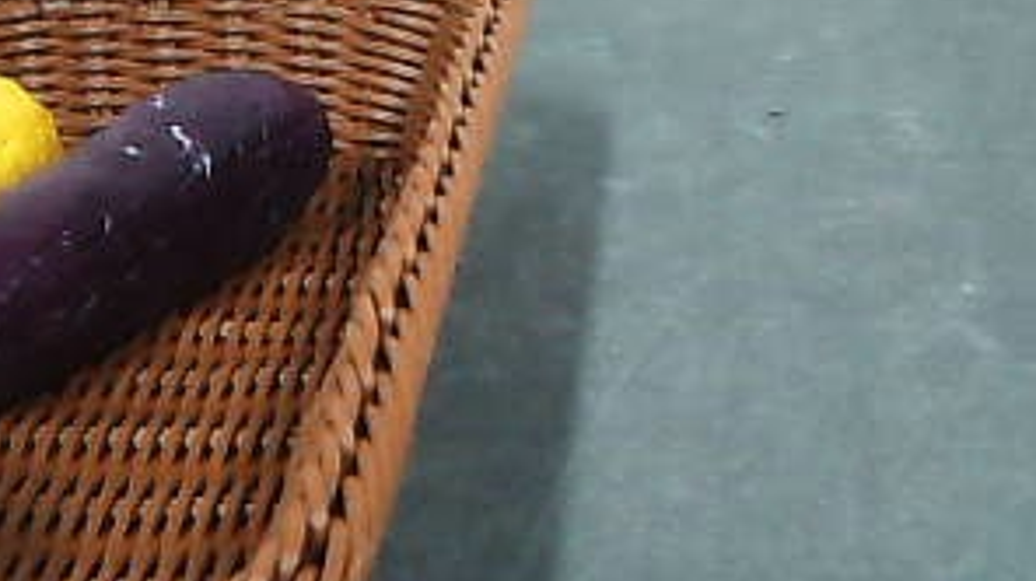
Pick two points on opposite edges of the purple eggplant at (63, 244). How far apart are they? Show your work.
True size: about 3.8 cm
Endpoints: (23, 182), (124, 337)
Size in the image = sqrt((124 - 23)^2 + (337 - 182)^2) = 185 px
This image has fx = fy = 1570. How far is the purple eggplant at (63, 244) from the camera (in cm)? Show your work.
Depth = focal length * true size / size in the image = 1570 * 3.8 / 185 = 32.2 cm
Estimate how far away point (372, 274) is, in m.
0.281
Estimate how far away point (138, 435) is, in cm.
33.3
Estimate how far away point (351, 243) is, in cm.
40.1
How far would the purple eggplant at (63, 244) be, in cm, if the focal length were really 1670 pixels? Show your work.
Depth = focal length * true size / size in the image = 1670 * 3.8 / 185 = 34.3 cm
